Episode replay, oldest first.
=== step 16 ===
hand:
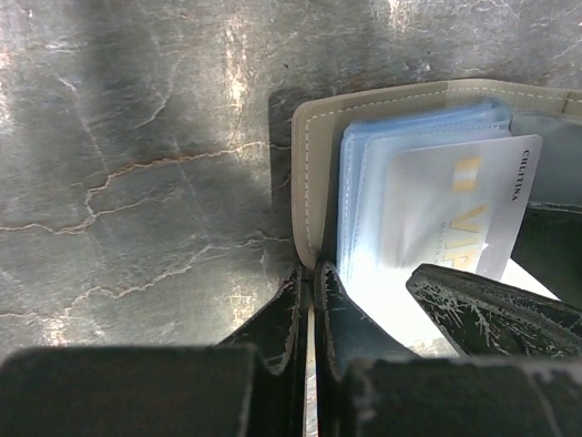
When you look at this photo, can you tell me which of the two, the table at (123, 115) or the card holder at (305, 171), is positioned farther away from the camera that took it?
The card holder.

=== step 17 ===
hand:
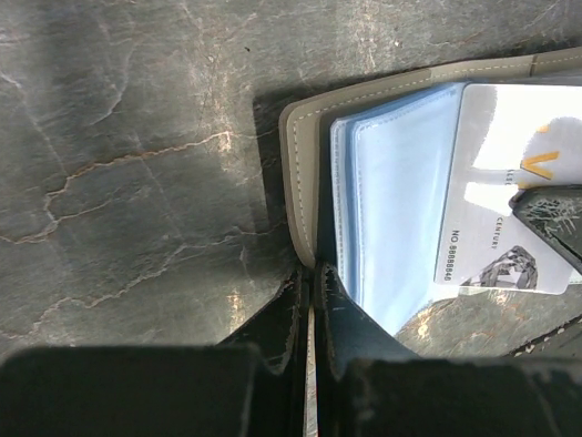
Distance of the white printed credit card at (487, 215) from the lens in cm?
16.1 cm.

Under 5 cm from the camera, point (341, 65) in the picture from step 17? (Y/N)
N.

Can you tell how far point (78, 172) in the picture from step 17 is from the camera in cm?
10.8 cm.

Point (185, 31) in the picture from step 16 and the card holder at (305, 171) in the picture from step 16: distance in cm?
4.9 cm.

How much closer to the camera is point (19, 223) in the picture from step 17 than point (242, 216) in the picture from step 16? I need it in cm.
2.7 cm.

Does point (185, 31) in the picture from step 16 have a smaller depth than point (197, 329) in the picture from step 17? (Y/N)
Y.

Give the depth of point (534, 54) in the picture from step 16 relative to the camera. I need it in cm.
15.0 cm.

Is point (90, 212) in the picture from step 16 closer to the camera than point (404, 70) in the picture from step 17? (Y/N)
Y.

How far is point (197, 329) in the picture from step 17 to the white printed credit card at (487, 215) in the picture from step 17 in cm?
11.3 cm.

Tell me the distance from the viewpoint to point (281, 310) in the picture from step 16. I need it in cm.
10.1 cm.

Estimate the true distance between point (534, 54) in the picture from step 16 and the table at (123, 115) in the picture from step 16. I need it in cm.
13.9 cm.

